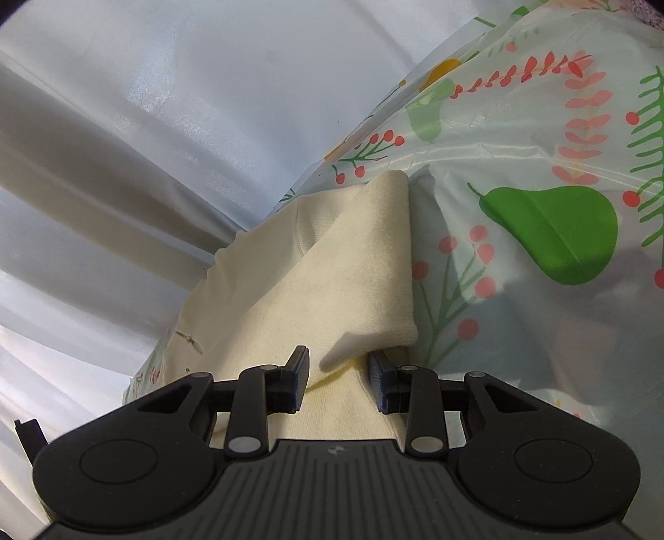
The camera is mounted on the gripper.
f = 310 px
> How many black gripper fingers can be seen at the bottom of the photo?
Two black gripper fingers can be seen.
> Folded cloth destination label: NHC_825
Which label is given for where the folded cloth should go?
NHC_825
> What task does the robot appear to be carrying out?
It seems to be folding or handling a piece of fabric.
> depth of the green pear seen at x=552, y=232
128 mm.
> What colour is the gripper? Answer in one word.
Black
> Which lies at the greater depth: the tablecloth seen at x=518, y=145 or the surface at x=575, y=215?
The tablecloth seen at x=518, y=145.
